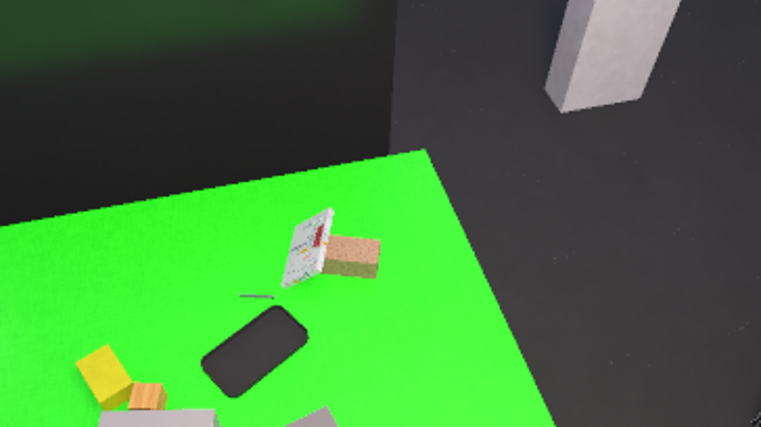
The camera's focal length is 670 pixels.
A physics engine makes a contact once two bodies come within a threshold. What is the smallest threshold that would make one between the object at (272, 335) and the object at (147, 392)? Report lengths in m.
0.061
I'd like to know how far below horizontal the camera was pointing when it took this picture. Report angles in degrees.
48
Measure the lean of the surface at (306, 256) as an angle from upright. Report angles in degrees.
47
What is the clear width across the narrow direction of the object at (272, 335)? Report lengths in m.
0.082
